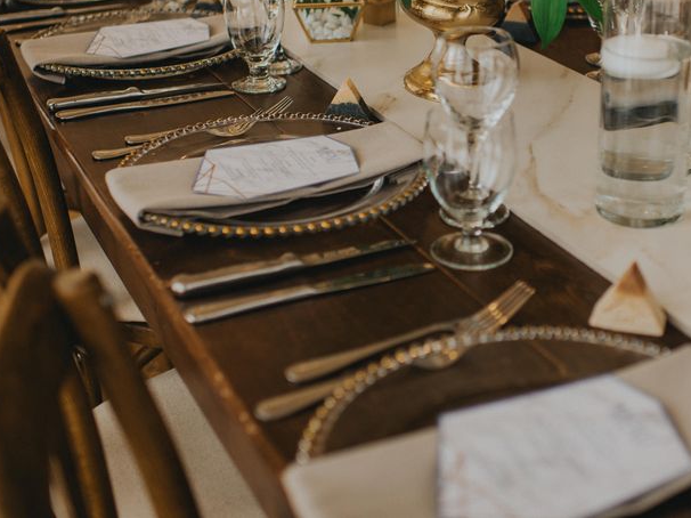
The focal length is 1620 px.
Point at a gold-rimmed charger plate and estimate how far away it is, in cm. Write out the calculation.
Position in the image: (293, 211)
Opposite edges: (121, 164), (420, 192)
Apparent size = √((420 − 121)² + (192 − 164)²) = 300 px
Physical size ≈ 30.5 cm
Distance from the camera = focal length × physical size / apparent size = 1620 × 30.5 / 300 = 164.7 cm
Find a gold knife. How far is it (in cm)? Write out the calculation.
Position in the image: (297, 292)
Opposite edges: (183, 314), (432, 265)
Apparent size = √((432 − 183)² + (314 − 265)²) = 254 px
Physical size ≈ 23.2 cm
Distance from the camera = focal length × physical size / apparent size = 1620 × 23.2 / 254 = 148.0 cm
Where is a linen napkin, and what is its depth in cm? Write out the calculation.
Position in the image: (183, 175)
Opposite edges: (115, 200), (421, 151)
Apparent size = √((421 − 115)² + (200 − 151)²) = 310 px
Physical size ≈ 31.3 cm
Distance from the camera = focal length × physical size / apparent size = 1620 × 31.3 / 310 = 163.6 cm
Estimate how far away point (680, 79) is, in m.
1.553
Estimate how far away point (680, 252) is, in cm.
155.2
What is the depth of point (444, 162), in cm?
151.3
